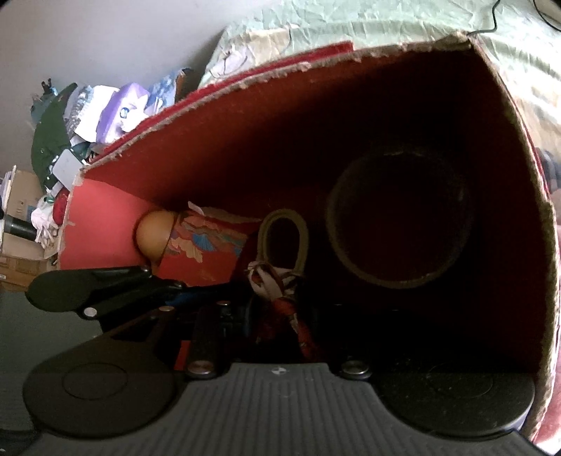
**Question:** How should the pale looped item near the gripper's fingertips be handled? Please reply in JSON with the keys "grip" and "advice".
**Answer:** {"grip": "gentle pinch", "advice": "Hold it by the gathered part below the loop and lift slowly so it doesn't snag on the things around it."}

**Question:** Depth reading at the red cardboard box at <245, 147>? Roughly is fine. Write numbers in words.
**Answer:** Fourteen centimetres

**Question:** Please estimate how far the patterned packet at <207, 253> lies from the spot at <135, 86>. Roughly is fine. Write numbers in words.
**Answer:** Forty-four centimetres

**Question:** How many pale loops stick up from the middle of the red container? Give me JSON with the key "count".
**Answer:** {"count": 1}

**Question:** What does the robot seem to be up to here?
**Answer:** It seems to be reaching into an open red box to pick up or place an item.

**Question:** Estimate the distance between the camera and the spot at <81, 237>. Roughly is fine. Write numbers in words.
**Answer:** Seventeen centimetres

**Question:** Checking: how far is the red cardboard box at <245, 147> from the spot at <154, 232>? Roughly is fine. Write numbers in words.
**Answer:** Twelve centimetres

